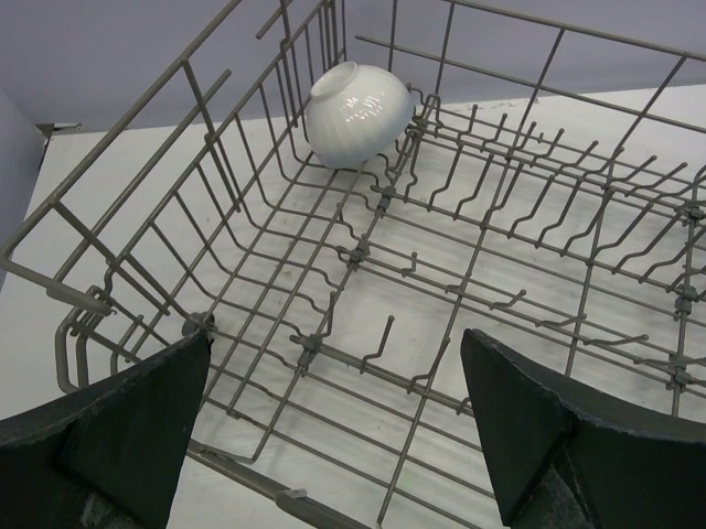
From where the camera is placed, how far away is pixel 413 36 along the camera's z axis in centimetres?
50.9

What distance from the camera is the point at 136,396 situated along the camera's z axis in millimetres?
98

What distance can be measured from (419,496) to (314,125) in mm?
354

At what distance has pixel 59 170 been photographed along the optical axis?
53.4cm

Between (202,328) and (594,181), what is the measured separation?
1.456 feet

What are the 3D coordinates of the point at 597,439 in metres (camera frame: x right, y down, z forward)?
(0.038, 0.027, 0.068)

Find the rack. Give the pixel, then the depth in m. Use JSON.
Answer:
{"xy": [381, 198], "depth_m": 0.468}

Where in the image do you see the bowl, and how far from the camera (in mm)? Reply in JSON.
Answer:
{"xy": [359, 111], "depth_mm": 413}

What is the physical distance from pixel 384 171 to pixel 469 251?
0.438 feet

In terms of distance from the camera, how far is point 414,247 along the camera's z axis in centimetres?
45.5

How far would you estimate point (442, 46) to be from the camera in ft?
1.555

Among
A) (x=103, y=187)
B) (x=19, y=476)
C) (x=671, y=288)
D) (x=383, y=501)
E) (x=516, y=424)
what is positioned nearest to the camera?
(x=19, y=476)

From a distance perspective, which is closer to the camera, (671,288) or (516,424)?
(516,424)

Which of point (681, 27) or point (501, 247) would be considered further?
point (681, 27)

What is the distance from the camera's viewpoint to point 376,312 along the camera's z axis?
42.6 centimetres

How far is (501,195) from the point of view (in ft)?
1.574

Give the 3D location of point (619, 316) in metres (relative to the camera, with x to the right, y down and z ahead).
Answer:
(0.251, 0.047, 0.413)

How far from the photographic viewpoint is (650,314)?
1.355ft

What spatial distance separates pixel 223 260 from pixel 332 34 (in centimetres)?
28.3
